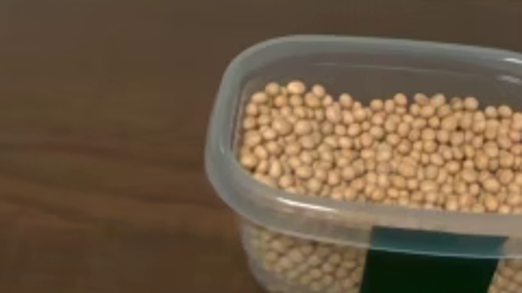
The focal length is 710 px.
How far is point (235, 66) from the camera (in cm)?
31.3
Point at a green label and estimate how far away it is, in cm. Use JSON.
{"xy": [423, 289], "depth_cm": 26.2}
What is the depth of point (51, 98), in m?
0.409
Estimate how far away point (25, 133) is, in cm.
38.1
